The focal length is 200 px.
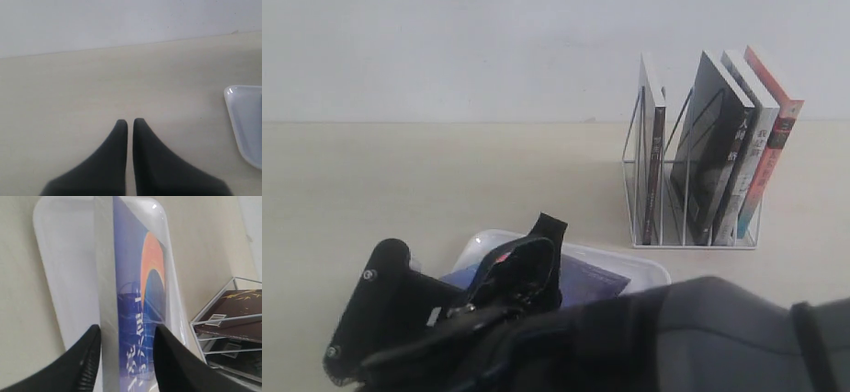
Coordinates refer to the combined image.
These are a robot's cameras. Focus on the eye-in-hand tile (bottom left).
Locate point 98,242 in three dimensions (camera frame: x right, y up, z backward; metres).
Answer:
(-0.017, 0.023, -0.110)

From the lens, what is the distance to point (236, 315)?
34.0 centimetres

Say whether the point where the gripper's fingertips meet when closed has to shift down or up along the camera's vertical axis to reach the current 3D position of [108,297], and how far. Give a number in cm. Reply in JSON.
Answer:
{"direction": "up", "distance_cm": 2.5}

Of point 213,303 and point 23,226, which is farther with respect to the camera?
point 213,303

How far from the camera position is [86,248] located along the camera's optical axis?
240 mm

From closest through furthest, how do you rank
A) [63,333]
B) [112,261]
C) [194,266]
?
[112,261]
[63,333]
[194,266]

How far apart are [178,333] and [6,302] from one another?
9.97 inches

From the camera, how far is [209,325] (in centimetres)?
35.0

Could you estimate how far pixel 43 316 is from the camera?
0.682 ft

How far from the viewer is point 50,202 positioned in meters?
0.215

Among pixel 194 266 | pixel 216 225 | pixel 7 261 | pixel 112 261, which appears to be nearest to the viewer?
pixel 112 261

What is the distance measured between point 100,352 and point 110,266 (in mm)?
47

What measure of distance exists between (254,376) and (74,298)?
0.311 meters

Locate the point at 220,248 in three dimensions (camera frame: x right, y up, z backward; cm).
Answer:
(20.0, 8.1, -44.9)

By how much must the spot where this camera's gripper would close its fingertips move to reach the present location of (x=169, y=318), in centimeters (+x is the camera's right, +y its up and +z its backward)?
(6.5, -2.3, -20.9)

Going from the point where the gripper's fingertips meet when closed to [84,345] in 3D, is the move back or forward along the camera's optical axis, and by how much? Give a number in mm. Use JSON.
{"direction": "back", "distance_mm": 31}

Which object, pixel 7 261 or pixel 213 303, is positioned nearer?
pixel 7 261

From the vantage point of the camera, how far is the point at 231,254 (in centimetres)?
47.8

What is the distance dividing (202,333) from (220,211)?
280 mm

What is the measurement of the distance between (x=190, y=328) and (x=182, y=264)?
116 millimetres

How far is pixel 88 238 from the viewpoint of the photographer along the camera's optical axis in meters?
0.242

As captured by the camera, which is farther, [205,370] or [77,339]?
[77,339]

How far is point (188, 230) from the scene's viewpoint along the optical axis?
378 millimetres

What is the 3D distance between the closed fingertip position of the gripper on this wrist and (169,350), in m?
0.036

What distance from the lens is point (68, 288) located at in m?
0.225

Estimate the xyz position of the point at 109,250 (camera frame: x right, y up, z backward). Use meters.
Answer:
(-0.012, 0.019, -0.110)

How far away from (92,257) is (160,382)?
0.176 meters
